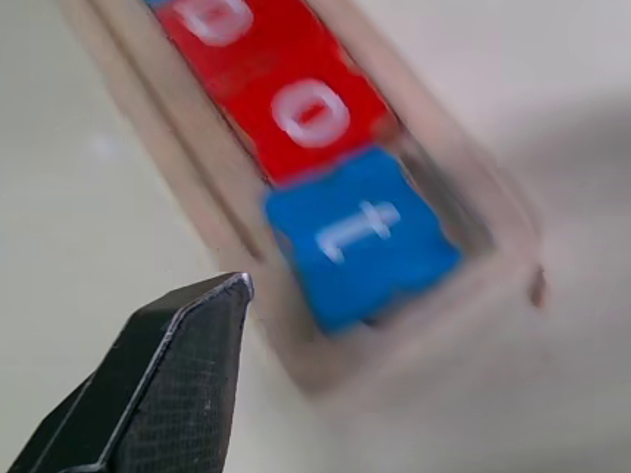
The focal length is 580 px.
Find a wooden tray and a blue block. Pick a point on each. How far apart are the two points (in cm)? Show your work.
Wooden tray: pixel (206, 166), depth ~ 13.5 cm
Blue block: pixel (364, 241), depth ~ 12.3 cm
Gap in the image plane ~ 4.2 cm
Depth gap = 13.5 - 12.3 = 1.2 cm
Distance = sqrt(gap in the image plane**2 + depth gap**2) = sqrt(4.2**2 + 1.2**2) = 4.4 cm
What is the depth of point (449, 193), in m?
0.131
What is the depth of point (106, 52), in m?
0.149
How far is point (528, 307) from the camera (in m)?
0.122
